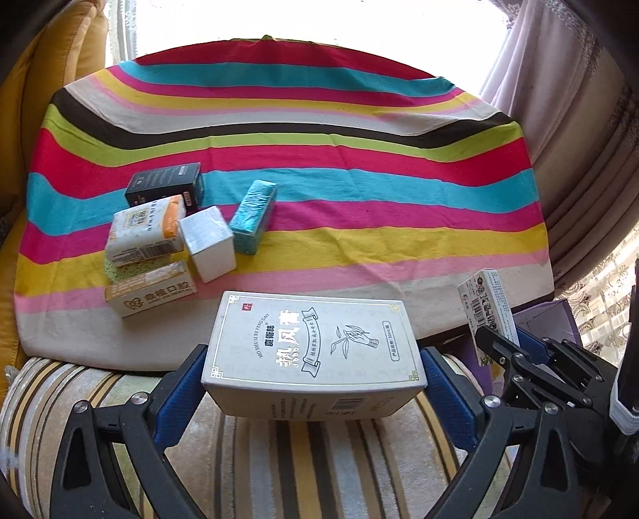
Q1. is the orange-and-white packet seen at [146, 224] further away than 300 mm from cam
Reply YES or NO.
A1. NO

Q2. Of the shiny teal carton seen at [254, 216] and the striped cushion seen at [320, 463], which one is farther from the camera?
A2. That's the shiny teal carton.

Q3. Estimate depth: the rainbow-striped tablecloth seen at [360, 160]. (in millimeters)
A3. Looks like 331 mm.

Q4. I'd like the distance from the camera to the tan toothpaste-style carton seen at [152, 294]. (in millimeters)
A4. Its depth is about 163 mm.

Q5. Where along the depth axis is point [481, 372], counting from the camera, in millimeters?
A5. Looks like 198 mm.

